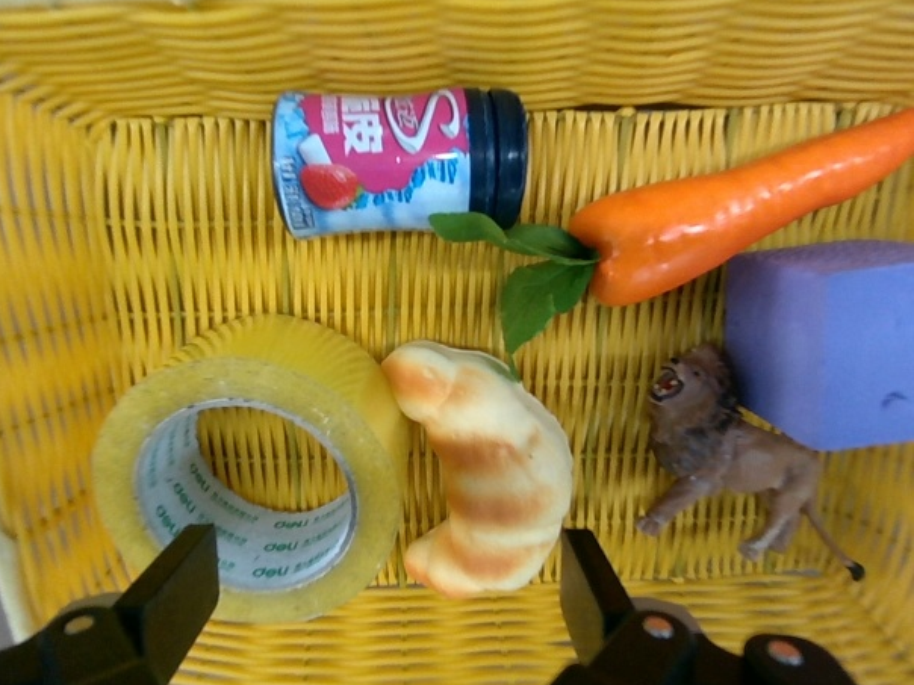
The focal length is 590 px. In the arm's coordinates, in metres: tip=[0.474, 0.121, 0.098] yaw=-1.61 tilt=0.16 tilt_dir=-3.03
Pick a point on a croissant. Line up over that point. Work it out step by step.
Croissant: pixel (501, 448)
Spot straight below the gripper: (398, 463)
Offset right in the image ≈ 0.038 m
Offset up in the image ≈ -0.001 m
Image right, in the arm's axes = (cos(yaw), sin(yaw)) = (cos(-1.61), sin(-1.61)) = (-0.039, -0.999)
Image up, in the arm's axes = (-sin(yaw), cos(yaw)) = (0.999, -0.039)
Move = offset right · image right + offset up · image up = 0.038 · (-0.039, -0.999) + (-0.001) · (0.999, -0.039) = (-0.002, -0.038) m
New position = tip + move = (0.474, 0.121) + (-0.002, -0.038) = (0.472, 0.083) m
Length of the move = √((-0.002)² + (-0.038)²) = 0.038 m
Lined up to begin with (within 0.02 m)? 0.038 ≥ 0.02, so no
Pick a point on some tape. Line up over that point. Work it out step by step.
Tape: pixel (289, 567)
Spot straight below the gripper: (398, 463)
Offset right in the image ≈ -0.044 m
Offset up in the image ≈ -0.051 m
Image right, in the arm's axes = (cos(yaw), sin(yaw)) = (cos(-1.61), sin(-1.61)) = (-0.039, -0.999)
Image up, in the arm's axes = (-sin(yaw), cos(yaw)) = (0.999, -0.039)
Move = offset right · image right + offset up · image up = -0.044 · (-0.039, -0.999) + (-0.051) · (0.999, -0.039) = (-0.049, 0.046) m
New position = tip + move = (0.474, 0.121) + (-0.049, 0.046) = (0.425, 0.167) m
Length of the move = √((-0.049)² + 0.046²) = 0.067 m
Lined up to begin with (within 0.02 m)? 0.067 ≥ 0.02, so no
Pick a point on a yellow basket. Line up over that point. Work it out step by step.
Yellow basket: pixel (115, 229)
Spot straight below the gripper: (398, 463)
Offset right in the image ≈ -0.110 m
Offset up in the image ≈ 0.079 m
Image right, in the arm's axes = (cos(yaw), sin(yaw)) = (cos(-1.61), sin(-1.61)) = (-0.039, -0.999)
Image up, in the arm's axes = (-sin(yaw), cos(yaw)) = (0.999, -0.039)
Move = offset right · image right + offset up · image up = -0.110 · (-0.039, -0.999) + 0.079 · (0.999, -0.039) = (0.083, 0.107) m
New position = tip + move = (0.474, 0.121) + (0.083, 0.107) = (0.557, 0.228) m
Length of the move = √(0.083² + 0.107²) = 0.135 m
Lined up to begin with (within 0.02 m)? 0.135 ≥ 0.02, so no
